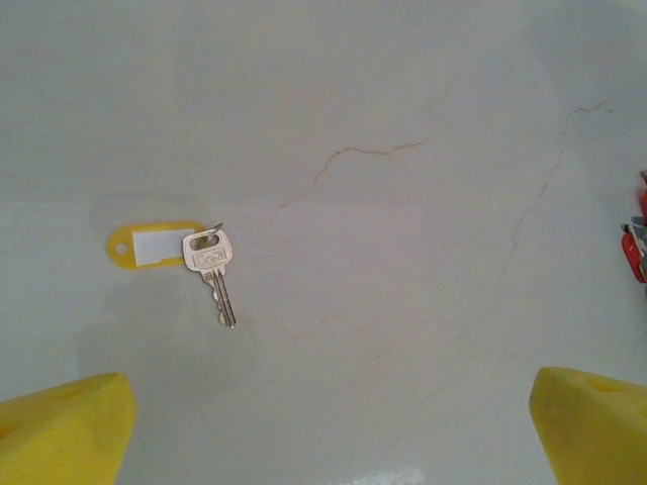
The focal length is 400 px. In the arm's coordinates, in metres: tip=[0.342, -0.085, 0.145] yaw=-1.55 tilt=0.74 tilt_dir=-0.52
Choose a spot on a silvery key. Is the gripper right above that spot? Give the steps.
Silvery key: pixel (210, 265)
Spot straight below the gripper: (228, 346)
Error right in the picture ≈ -0.011 m
Error up in the picture ≈ 0.042 m
Picture right, in the arm's axes = (cos(yaw), sin(yaw)) = (cos(-1.55), sin(-1.55)) = (0.021, -1.000)
Picture up, in the arm's axes = (-sin(yaw), cos(yaw)) = (1.000, 0.021)
Move = error right × picture right + error up × picture up = -0.011 × (0.021, -1.000) + 0.042 × (1.000, 0.021) = (0.042, 0.012) m
Goal = tip + move = (0.342, -0.085) + (0.042, 0.012) = (0.384, -0.073) m
Length of the move = √(0.042² + 0.012²) = 0.044 m
Lined up (within 0.02 m)? 0.044 ≥ 0.02, so no
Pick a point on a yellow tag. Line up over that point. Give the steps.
Yellow tag: pixel (151, 245)
Spot straight below the gripper: (228, 346)
Error right in the picture ≈ -0.041 m
Error up in the picture ≈ 0.052 m
Picture right, in the arm's axes = (cos(yaw), sin(yaw)) = (cos(-1.55), sin(-1.55)) = (0.021, -1.000)
Picture up, in the arm's axes = (-sin(yaw), cos(yaw)) = (1.000, 0.021)
Move = error right × picture right + error up × picture up = -0.041 × (0.021, -1.000) + 0.052 × (1.000, 0.021) = (0.051, 0.042) m
Goal = tip + move = (0.342, -0.085) + (0.051, 0.042) = (0.393, -0.043) m
Length of the move = √(0.051² + 0.042²) = 0.066 m
Lined up before moving (within 0.02 m)? 0.066 ≥ 0.02, so no
